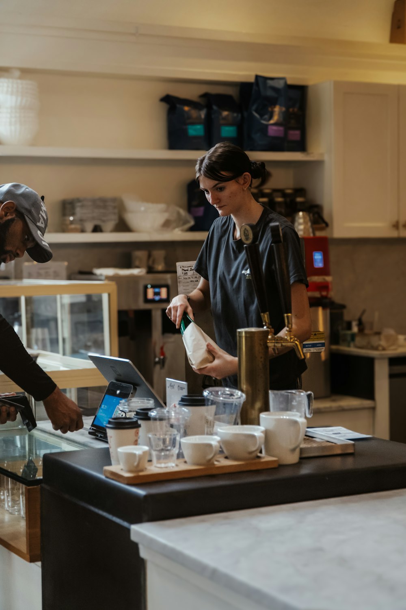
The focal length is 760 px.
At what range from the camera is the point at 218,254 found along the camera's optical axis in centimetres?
235

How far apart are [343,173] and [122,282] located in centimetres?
162

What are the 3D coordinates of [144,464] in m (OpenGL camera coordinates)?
(-0.11, -0.30, -1.46)

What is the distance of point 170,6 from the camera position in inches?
180

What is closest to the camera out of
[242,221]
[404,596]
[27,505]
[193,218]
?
[404,596]

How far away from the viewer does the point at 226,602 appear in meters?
1.13

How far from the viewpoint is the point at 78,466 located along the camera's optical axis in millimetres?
1583

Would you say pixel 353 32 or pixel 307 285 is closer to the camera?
pixel 307 285

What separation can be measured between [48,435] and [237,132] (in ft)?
9.22

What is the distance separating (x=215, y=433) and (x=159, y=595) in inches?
17.5

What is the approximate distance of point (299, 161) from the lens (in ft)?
16.2

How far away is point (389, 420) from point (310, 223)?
1239mm

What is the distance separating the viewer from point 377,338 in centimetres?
450

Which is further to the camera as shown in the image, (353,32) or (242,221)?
(353,32)

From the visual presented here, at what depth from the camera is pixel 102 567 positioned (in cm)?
147

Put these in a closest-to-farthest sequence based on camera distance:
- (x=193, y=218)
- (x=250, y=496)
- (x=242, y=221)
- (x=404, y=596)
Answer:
(x=404, y=596), (x=250, y=496), (x=242, y=221), (x=193, y=218)

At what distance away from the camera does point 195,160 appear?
457 cm

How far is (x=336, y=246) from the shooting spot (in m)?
5.10

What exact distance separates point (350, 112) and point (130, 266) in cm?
165

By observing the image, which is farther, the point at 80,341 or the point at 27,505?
the point at 80,341

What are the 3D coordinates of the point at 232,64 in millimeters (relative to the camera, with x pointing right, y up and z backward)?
(180, 1454, -4598)

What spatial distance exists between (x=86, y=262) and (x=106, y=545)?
10.2 feet

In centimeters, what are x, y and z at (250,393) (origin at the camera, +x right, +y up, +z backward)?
(10, -19, -166)
